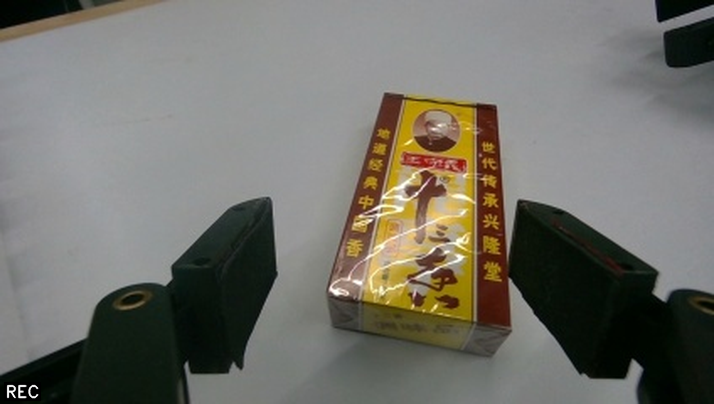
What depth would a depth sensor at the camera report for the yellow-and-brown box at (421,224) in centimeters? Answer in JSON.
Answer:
{"answer_cm": 13.5}
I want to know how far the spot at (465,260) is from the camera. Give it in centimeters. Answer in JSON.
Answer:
{"answer_cm": 12.5}
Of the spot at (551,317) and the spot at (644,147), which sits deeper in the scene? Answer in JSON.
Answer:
{"answer": "spot at (644,147)"}
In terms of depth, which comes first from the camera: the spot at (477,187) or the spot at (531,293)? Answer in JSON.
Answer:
{"answer": "spot at (531,293)"}
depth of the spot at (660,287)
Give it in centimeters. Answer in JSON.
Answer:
{"answer_cm": 14.3}
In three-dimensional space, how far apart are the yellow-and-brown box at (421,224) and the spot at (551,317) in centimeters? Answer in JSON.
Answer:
{"answer_cm": 5.9}
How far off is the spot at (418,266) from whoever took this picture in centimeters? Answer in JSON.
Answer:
{"answer_cm": 12.3}
